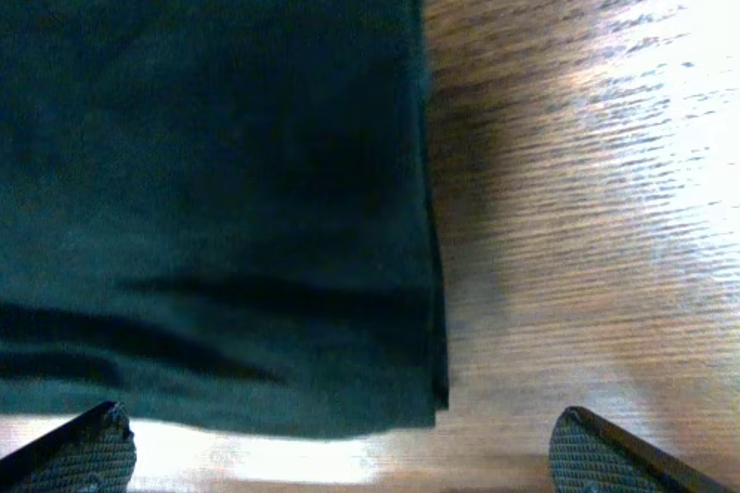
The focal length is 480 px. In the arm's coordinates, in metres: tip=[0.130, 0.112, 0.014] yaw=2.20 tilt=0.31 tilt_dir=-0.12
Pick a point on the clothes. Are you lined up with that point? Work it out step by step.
Clothes: at (153, 195)
Where the gripper would land: (361, 347)
Offset right in the picture ≈ -0.044 m
Offset up in the picture ≈ 0.035 m
Picture right, in the arm's axes = (cos(yaw), sin(yaw)) = (cos(2.20), sin(2.20)) = (-0.589, 0.808)
Picture up, in the arm's axes = (-sin(yaw), cos(yaw)) = (-0.808, -0.589)
Move = offset right · picture right + offset up · picture up = -0.044 · (-0.589, 0.808) + 0.035 · (-0.808, -0.589) = (-0.002, -0.056) m
Goal = tip + move = (0.130, 0.112) + (-0.002, -0.056) = (0.128, 0.056) m
Length of the move = √((-0.002)² + (-0.056)²) = 0.056 m
Lined up (within 0.02 m)? 0.056 ≥ 0.02, so no
